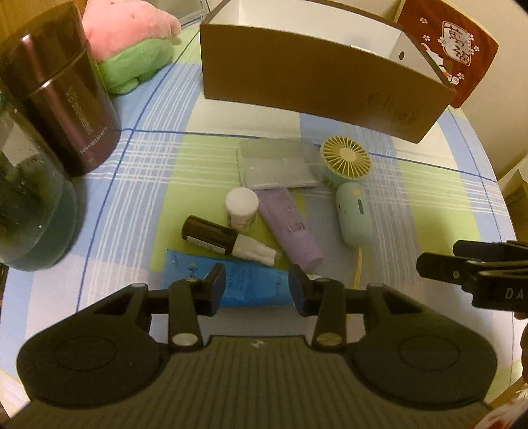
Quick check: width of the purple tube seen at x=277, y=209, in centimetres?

Approximately 3.1 cm.

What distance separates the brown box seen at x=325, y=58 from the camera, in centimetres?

About 23.6 cm.

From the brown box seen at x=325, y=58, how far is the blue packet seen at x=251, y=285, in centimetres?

Roughly 25.2 cm in a straight line.

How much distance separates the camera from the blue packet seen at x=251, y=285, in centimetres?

About 19.7 cm.

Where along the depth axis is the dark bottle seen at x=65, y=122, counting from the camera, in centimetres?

I'd say 18.1 cm.

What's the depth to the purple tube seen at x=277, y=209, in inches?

The camera is 9.1 in from the purple tube seen at x=277, y=209.

